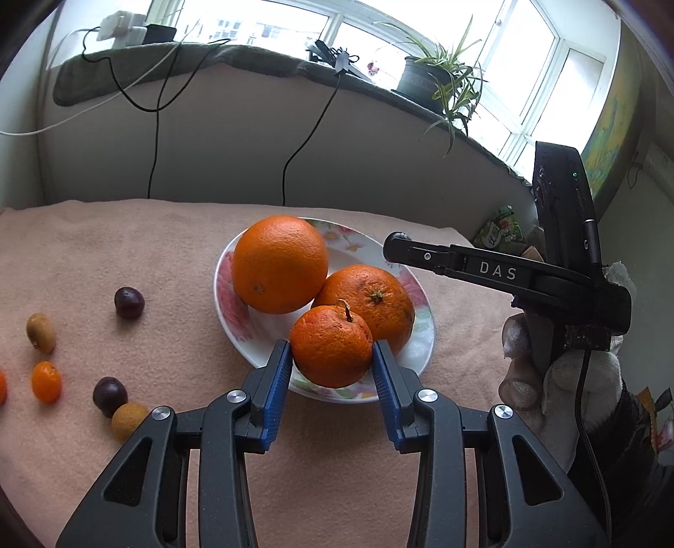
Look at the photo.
| distance camera to the spot at pixel [329, 177] | 45.9 centimeters |
| the spot at pixel [496, 269] distance to camera | 11.1 centimeters |
| depth at the spot at pixel [389, 486] | 12.4 centimeters |
| further back: the spot at pixel [399, 428] or the spot at pixel [156, 380] | the spot at pixel [156, 380] |
| the spot at pixel [244, 259] distance to camera | 14.7 centimeters |
